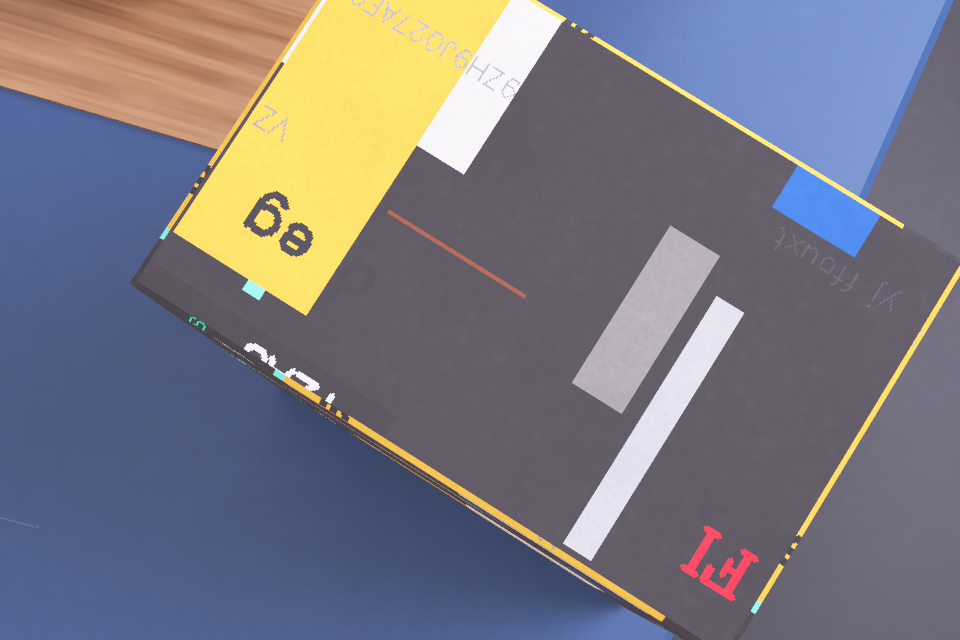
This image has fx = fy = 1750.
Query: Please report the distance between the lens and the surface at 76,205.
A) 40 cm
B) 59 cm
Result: A)
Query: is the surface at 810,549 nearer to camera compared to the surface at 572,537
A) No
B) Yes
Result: A)
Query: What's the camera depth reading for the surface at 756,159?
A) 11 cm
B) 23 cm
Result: B)
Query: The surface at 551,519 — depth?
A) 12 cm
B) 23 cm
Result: B)
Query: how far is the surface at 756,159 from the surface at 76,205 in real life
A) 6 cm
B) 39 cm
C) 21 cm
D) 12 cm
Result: C)
